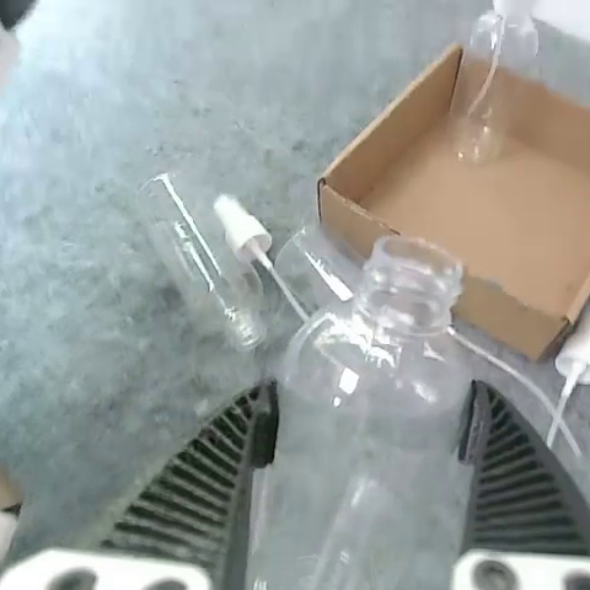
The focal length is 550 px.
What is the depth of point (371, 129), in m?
0.336
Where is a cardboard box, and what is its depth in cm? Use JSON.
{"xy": [535, 220], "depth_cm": 37.4}
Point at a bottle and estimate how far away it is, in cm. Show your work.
Location: (502, 48)
Edges: (460, 66), (518, 87)
Apparent span = sqrt((518 - 460)**2 + (87 - 66)**2) = 62 px
Real span ~ 3.8 cm
Depth = focal length * real span / apparent span = 550 * 3.8 / 62 = 33.7 cm
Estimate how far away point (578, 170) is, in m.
0.395
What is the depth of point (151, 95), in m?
0.416
